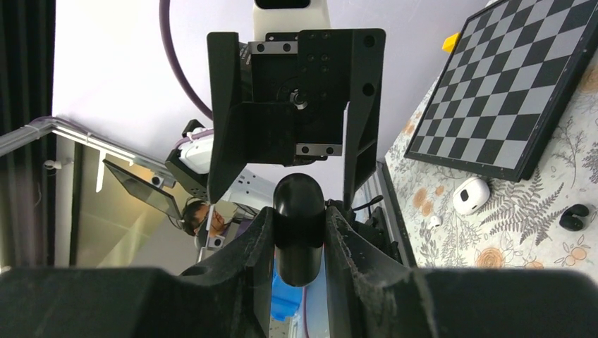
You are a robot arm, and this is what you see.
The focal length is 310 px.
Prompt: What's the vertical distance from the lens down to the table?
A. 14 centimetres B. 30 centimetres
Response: B

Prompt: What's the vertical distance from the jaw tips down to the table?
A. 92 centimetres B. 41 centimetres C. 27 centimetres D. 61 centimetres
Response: C

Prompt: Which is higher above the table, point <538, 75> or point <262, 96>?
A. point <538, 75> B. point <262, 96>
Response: B

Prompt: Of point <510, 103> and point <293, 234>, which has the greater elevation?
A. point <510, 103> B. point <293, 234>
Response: B

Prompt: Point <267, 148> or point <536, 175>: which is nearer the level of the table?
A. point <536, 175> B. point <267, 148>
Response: A

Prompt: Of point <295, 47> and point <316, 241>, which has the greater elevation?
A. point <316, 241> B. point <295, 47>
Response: B

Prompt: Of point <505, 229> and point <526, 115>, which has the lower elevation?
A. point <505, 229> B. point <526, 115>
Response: A

